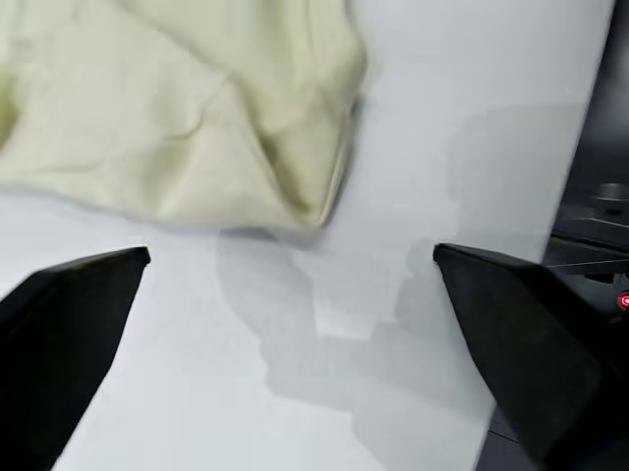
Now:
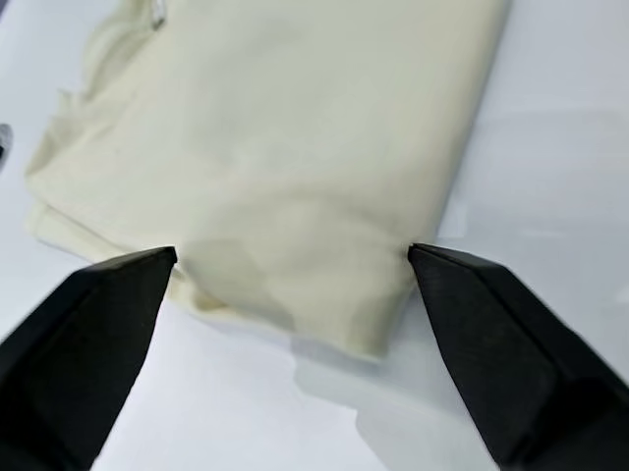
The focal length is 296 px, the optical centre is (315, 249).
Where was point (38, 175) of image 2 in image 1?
out of view
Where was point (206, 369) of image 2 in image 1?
out of view
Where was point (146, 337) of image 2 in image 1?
on the gripper
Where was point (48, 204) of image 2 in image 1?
out of view
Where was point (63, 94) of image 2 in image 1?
out of view
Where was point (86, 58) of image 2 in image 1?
out of view
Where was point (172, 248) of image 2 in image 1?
on the gripper
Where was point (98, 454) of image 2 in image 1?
on the gripper
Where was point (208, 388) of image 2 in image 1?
out of view
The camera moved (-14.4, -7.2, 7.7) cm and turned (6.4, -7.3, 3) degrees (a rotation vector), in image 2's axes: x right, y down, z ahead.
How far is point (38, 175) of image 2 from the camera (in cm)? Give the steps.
Same point in image 1: out of view, so can't triangulate
Depth: about 18.2 cm
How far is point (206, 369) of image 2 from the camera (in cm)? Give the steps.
Same point in image 1: out of view, so can't triangulate
Depth: about 13.7 cm
